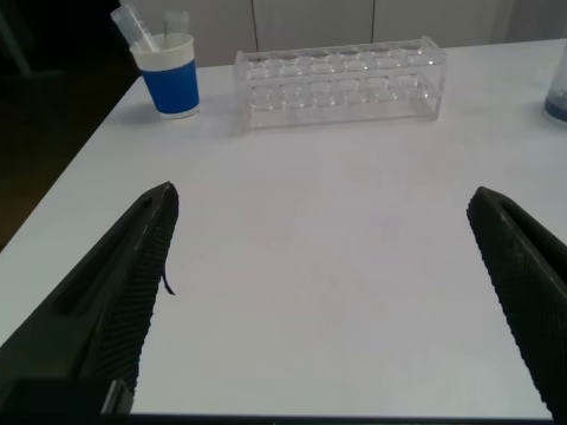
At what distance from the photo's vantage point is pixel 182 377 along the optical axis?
23.9cm

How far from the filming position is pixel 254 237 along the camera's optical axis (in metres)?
0.327

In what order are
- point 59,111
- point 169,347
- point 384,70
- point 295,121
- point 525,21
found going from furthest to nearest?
point 59,111 → point 525,21 → point 295,121 → point 384,70 → point 169,347

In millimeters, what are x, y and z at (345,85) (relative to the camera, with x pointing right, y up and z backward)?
(71, 146, -437)

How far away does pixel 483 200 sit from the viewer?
0.356 feet

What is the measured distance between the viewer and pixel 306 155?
0.418 metres

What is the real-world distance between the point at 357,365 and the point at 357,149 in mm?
248

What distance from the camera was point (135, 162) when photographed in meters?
0.437

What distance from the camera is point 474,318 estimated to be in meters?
0.252

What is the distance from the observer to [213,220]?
35.0 centimetres

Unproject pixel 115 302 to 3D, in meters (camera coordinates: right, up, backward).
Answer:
(-0.034, -0.018, -0.077)

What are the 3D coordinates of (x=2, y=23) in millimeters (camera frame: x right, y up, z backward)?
(-2108, 1424, -2854)

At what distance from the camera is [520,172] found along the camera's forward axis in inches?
14.32

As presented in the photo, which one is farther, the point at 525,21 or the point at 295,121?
the point at 525,21

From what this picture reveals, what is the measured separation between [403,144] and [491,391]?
0.270 metres

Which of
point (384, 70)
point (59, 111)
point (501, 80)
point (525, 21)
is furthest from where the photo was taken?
point (59, 111)

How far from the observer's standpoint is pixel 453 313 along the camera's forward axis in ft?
0.839

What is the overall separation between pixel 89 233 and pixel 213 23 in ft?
3.453

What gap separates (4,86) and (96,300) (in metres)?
3.598

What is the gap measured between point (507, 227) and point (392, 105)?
390 mm

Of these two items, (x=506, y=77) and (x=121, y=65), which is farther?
(x=121, y=65)

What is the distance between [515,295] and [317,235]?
233 millimetres
